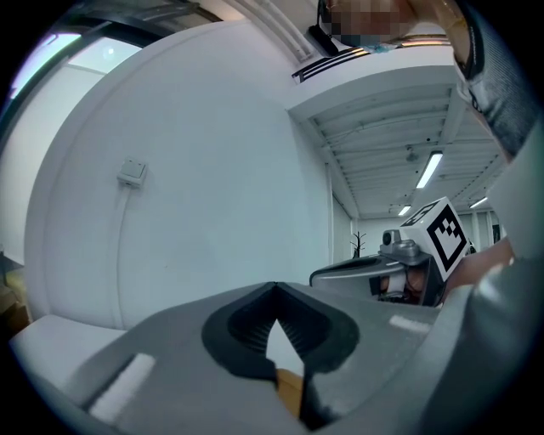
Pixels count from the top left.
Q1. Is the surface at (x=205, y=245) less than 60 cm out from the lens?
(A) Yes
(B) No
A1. (A) Yes

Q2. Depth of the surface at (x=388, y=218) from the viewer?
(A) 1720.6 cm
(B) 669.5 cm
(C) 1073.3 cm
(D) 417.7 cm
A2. (D) 417.7 cm

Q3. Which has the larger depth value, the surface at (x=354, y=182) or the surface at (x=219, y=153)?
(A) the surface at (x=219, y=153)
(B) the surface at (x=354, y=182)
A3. (B) the surface at (x=354, y=182)

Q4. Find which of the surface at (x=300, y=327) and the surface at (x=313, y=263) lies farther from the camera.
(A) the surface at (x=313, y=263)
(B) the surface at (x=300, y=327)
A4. (A) the surface at (x=313, y=263)

